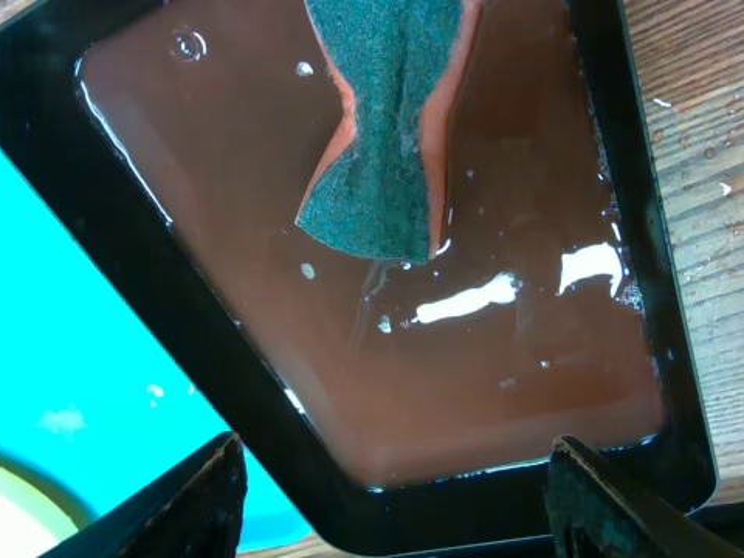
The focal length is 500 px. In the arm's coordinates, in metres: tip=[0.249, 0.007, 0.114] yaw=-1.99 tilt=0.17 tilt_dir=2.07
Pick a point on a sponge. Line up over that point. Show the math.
Sponge: pixel (396, 41)
Spot straight below the gripper: (423, 233)
Error right in the picture ≈ -0.010 m
Error up in the picture ≈ 0.061 m
Picture right, in the arm's axes = (cos(yaw), sin(yaw)) = (cos(-1.99), sin(-1.99)) = (-0.407, -0.913)
Picture up, in the arm's axes = (-sin(yaw), cos(yaw)) = (0.913, -0.407)
Move = error right × picture right + error up × picture up = -0.010 × (-0.407, -0.913) + 0.061 × (0.913, -0.407) = (0.060, -0.016) m
Target = tip + move = (0.249, 0.007) + (0.060, -0.016) = (0.309, -0.009) m
Length of the move = √(0.060² + (-0.016)²) = 0.062 m
Lined up already (within 0.02 m)? 0.062 ≥ 0.02, so no
